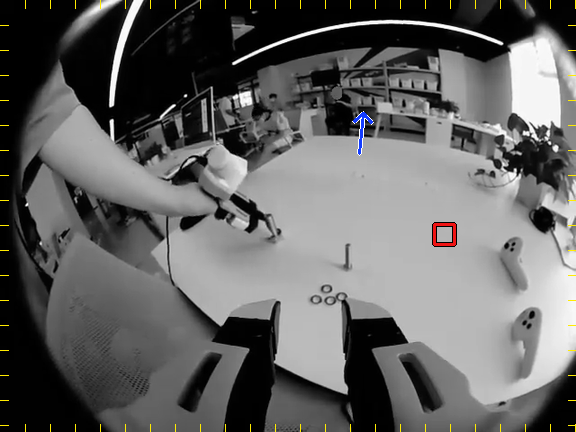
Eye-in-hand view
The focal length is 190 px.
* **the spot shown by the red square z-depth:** 34.5 centimetres
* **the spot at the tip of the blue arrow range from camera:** 450.2 centimetres
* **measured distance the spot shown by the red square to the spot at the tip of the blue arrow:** 524.0 centimetres
